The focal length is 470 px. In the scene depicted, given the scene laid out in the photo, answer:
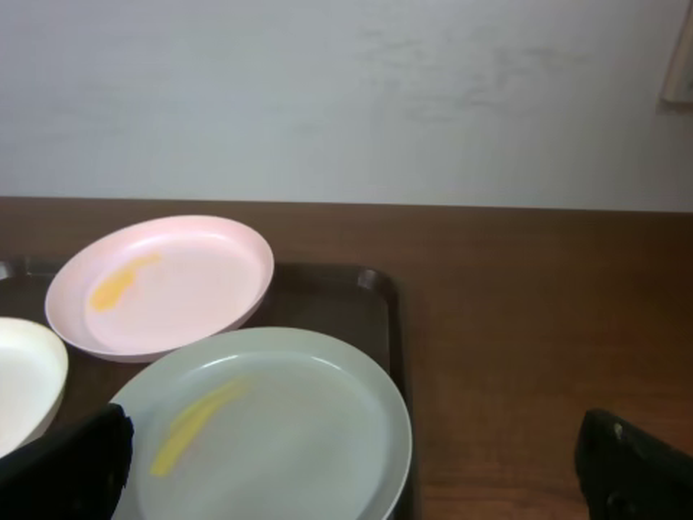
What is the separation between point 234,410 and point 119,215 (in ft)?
1.258

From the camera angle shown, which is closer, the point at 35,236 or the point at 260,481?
the point at 260,481

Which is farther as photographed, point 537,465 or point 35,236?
point 35,236

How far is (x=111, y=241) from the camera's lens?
446 mm

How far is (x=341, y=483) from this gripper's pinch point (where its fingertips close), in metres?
0.191

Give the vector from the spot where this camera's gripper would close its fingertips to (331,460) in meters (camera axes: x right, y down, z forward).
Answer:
(-0.010, 0.083, 0.181)

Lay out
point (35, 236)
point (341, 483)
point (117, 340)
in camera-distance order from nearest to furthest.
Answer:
point (341, 483) < point (117, 340) < point (35, 236)

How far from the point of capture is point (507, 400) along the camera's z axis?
0.322m

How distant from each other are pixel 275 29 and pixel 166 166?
0.223 m

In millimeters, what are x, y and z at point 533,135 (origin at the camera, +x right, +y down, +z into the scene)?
(232, -155, 575)

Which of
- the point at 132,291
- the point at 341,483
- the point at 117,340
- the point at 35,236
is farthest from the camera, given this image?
the point at 35,236

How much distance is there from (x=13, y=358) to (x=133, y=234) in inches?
5.98

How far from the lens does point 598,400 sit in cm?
32.2

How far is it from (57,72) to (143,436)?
484 millimetres

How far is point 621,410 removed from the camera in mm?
314

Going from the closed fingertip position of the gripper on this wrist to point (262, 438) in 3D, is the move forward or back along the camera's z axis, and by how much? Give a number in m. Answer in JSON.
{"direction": "forward", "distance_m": 0.195}

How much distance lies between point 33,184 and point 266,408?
1.728 feet

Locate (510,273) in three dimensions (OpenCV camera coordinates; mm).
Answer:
(165, 14, 469)

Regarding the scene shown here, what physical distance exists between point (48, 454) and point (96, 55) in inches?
23.67

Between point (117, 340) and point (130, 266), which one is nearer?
point (117, 340)

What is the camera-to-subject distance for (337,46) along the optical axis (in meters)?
0.534

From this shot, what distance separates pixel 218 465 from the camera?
0.897 ft

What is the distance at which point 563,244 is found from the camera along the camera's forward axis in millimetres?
523

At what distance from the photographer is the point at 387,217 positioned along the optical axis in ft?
1.927

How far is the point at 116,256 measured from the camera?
0.444m

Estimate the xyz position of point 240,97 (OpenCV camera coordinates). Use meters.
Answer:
(-0.128, -0.196, 0.565)

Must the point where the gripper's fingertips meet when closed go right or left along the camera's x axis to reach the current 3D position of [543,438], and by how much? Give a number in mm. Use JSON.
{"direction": "right", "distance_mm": 124}
